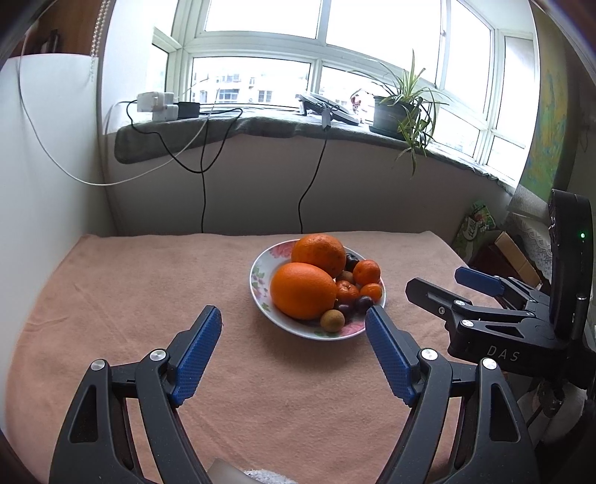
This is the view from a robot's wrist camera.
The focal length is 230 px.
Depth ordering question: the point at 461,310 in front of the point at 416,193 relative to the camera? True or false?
True.
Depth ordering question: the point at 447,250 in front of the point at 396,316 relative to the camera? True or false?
False.
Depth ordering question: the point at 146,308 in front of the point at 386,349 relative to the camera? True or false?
False.
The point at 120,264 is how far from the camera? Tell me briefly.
29.8 cm or so.
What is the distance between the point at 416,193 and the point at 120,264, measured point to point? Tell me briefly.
Close to 75.9 cm.
